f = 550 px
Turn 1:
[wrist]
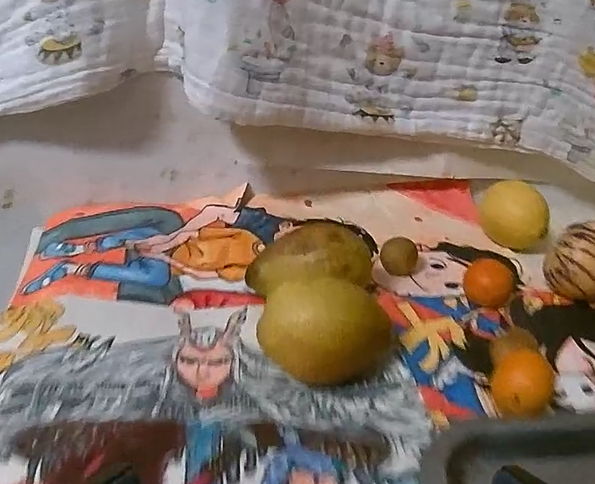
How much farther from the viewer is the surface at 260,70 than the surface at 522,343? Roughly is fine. approximately 9cm
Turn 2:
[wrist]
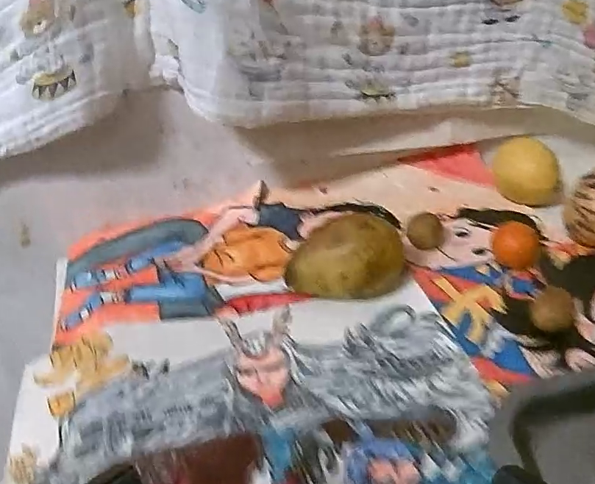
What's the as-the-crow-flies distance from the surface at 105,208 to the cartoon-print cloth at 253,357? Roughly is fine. approximately 22cm
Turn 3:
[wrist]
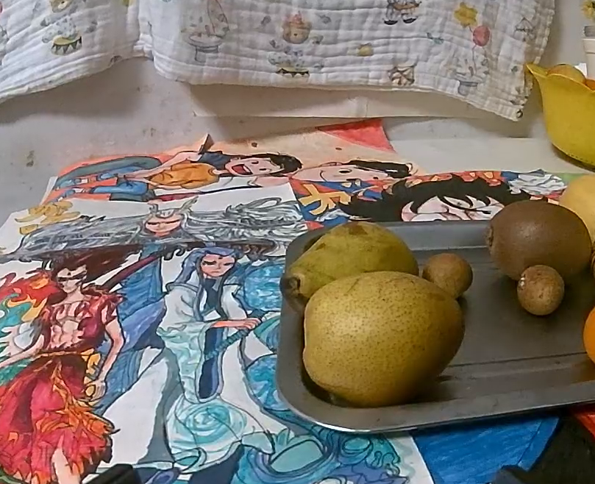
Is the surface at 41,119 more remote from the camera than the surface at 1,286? yes
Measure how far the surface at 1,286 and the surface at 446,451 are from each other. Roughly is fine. approximately 28cm
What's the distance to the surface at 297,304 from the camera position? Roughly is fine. approximately 25cm
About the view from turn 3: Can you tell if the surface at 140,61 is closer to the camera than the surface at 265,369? no
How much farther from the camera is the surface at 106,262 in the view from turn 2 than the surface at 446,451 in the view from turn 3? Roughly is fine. 22cm
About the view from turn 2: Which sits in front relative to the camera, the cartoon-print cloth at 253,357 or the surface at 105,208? the cartoon-print cloth at 253,357
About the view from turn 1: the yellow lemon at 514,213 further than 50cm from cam no
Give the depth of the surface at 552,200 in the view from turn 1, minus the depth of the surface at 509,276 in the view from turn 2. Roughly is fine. 16cm
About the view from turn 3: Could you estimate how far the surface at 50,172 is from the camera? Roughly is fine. approximately 60cm
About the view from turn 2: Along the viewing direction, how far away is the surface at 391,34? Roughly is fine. approximately 40cm
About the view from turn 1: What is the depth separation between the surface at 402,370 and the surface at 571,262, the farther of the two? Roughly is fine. approximately 5cm
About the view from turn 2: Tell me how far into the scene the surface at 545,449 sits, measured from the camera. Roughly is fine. approximately 22cm
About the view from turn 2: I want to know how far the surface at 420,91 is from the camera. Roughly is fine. approximately 43cm
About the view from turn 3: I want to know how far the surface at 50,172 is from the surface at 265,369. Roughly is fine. approximately 47cm
